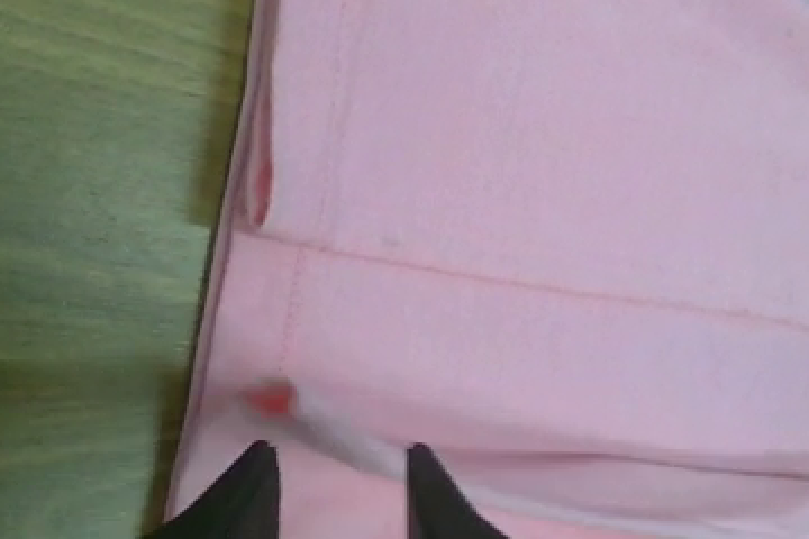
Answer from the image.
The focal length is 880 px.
I need to center on the pink cloth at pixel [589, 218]. Shift left or right?
A: left
B: right
Answer:
B
In the direction the gripper is pointing, how far off is the pink cloth?
A: 10.4cm
B: 22.4cm
C: 7.1cm
D: 15.3cm
Answer:
A
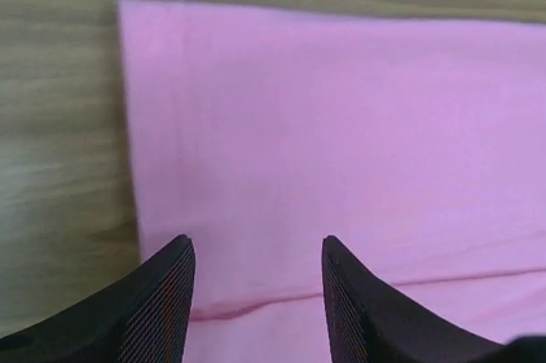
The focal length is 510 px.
I need to center on the pink cloth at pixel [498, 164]. Shift left or right?
A: right
B: left
Answer:
A
In the direction the gripper is pointing, how far off is the pink cloth?
A: 7.7cm
B: 18.7cm
C: 4.9cm
D: 12.0cm
Answer:
A
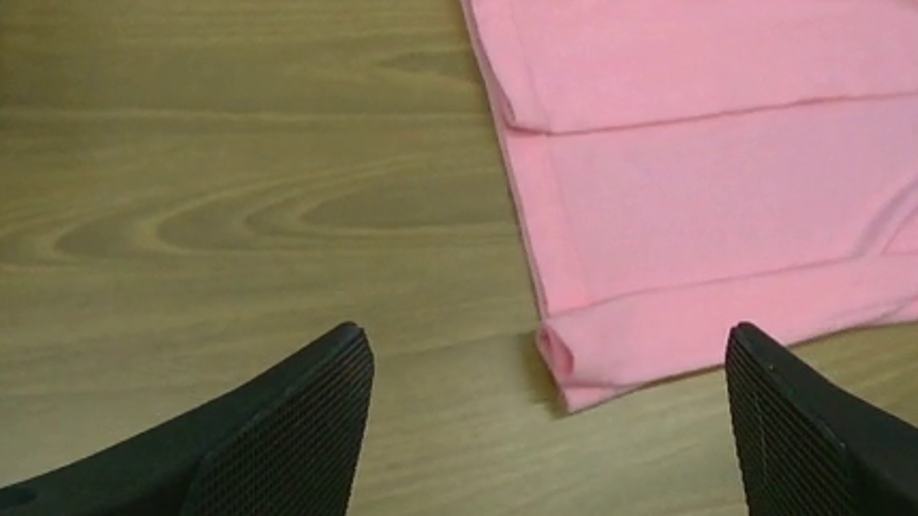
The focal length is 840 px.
I need to center on the pink cloth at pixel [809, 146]. Shift left or right?
A: left
B: right
Answer:
B
In the direction the gripper is pointing, how far off is the pink cloth?
A: 13.5cm
B: 51.0cm
C: 26.2cm
D: 6.9cm
Answer:
C
